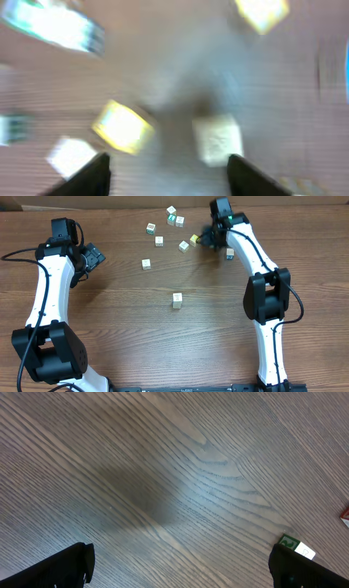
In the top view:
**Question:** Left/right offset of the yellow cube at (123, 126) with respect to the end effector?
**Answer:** left by 41 mm

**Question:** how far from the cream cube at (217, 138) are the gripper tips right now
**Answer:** approximately 52 mm

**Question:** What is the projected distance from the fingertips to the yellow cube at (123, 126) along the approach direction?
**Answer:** approximately 50 mm

